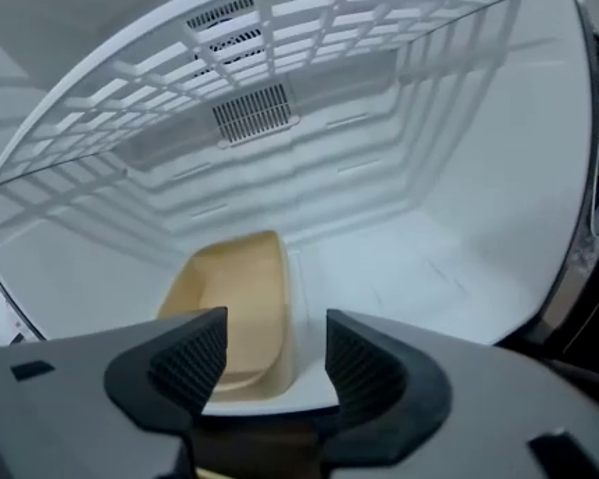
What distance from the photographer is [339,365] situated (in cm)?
9.3

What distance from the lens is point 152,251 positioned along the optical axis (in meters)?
0.24

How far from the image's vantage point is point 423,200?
247mm

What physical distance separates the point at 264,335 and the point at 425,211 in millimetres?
235

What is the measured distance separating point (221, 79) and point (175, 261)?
252 mm

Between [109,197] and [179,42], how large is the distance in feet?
0.68

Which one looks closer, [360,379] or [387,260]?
[360,379]

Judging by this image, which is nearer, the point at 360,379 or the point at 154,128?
the point at 360,379

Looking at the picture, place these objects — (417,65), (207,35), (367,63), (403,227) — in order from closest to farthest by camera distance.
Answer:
(207,35)
(417,65)
(367,63)
(403,227)

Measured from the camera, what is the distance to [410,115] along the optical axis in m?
0.20

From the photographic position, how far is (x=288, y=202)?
27.6 centimetres

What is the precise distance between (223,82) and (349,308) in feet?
0.74

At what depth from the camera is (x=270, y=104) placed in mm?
213

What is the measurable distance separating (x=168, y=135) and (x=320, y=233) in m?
0.24

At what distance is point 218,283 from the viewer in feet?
0.79

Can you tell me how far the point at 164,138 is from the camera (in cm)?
21.4

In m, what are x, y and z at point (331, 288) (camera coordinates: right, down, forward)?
(0.032, 0.049, 0.211)

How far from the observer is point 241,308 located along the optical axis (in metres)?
0.21

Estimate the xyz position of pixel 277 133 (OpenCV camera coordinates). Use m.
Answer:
(-0.026, -0.127, 0.231)

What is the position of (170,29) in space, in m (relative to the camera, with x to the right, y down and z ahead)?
(-0.047, -0.077, 0.046)

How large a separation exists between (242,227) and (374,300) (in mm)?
193

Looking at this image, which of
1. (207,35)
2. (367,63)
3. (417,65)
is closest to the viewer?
(207,35)
